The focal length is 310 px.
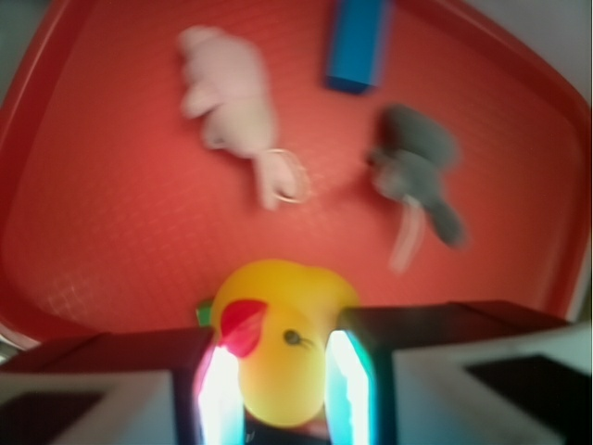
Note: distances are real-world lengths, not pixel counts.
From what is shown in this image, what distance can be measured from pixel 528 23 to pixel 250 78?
0.631 ft

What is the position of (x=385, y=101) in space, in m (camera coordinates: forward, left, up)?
(0.194, -0.067, 0.081)

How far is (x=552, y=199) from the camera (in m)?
0.220

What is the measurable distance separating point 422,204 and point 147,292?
167 mm

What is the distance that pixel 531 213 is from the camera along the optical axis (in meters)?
0.217

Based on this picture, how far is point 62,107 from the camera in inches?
6.66

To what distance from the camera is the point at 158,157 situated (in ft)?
0.586

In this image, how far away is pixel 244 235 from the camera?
18.9 centimetres

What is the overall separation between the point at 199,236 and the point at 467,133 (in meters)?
0.192

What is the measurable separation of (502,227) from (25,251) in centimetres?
32.0

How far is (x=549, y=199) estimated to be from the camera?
0.219 m

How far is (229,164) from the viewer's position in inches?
7.26

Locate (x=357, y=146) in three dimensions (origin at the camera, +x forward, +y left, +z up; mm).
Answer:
(194, -48, 51)

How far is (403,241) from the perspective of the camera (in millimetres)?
204

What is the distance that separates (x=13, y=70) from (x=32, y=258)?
4.57 inches

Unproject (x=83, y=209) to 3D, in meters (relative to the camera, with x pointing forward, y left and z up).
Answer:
(0.176, 0.117, 0.011)

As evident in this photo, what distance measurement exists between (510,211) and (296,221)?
16.1cm

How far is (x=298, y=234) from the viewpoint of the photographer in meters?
0.194
